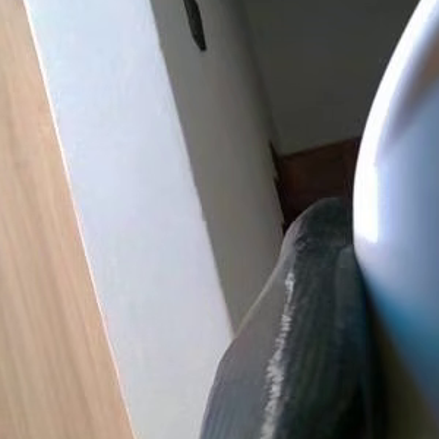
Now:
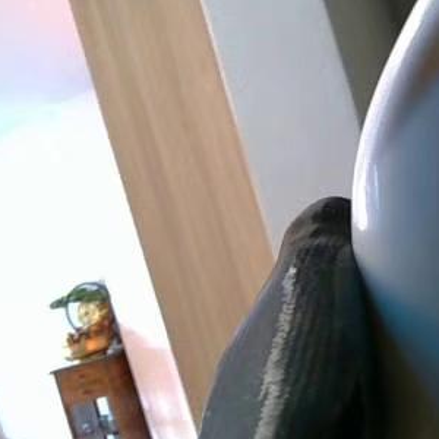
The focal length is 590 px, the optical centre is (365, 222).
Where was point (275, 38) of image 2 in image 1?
[122, 93]
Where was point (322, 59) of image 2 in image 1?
[169, 116]
